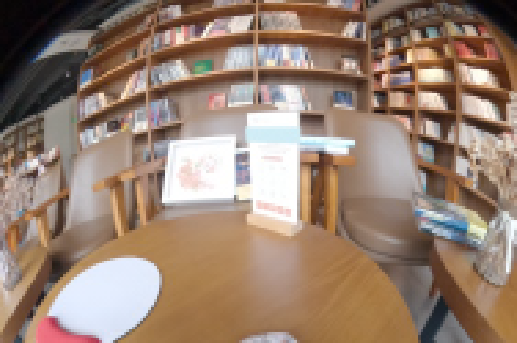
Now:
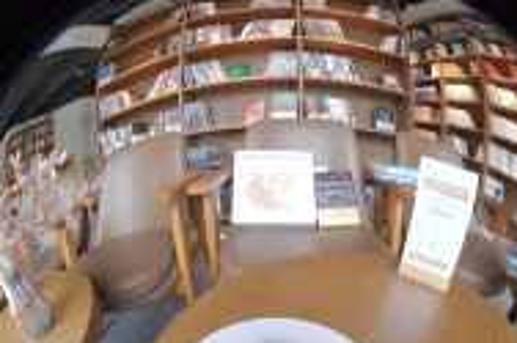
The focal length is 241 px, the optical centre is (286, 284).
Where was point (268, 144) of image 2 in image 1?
[201, 132]
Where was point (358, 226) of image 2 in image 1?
hidden
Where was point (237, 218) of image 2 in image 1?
[167, 198]
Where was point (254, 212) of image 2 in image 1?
[182, 192]
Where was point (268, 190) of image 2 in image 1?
[195, 173]
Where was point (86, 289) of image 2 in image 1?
[42, 255]
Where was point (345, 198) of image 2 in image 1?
hidden
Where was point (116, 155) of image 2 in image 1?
[85, 152]
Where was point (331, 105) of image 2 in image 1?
[286, 93]
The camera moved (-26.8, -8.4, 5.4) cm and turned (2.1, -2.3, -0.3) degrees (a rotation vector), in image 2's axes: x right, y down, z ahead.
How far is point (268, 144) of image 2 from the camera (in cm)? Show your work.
Same point in image 1: (201, 132)
Lens distortion: too large to triangulate
Depth by eye: about 83.8 cm
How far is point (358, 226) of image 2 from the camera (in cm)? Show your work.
Same point in image 1: hidden, so can't triangulate
Depth by eye: about 83.7 cm
